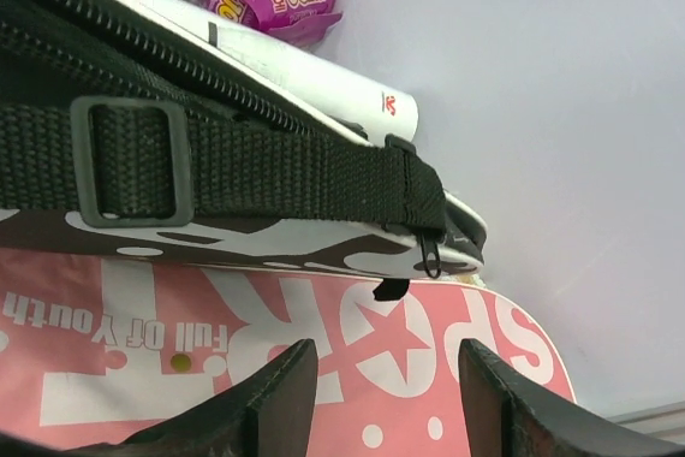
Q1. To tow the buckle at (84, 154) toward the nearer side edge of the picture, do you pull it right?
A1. No

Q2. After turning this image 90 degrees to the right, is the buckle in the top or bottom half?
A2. Top

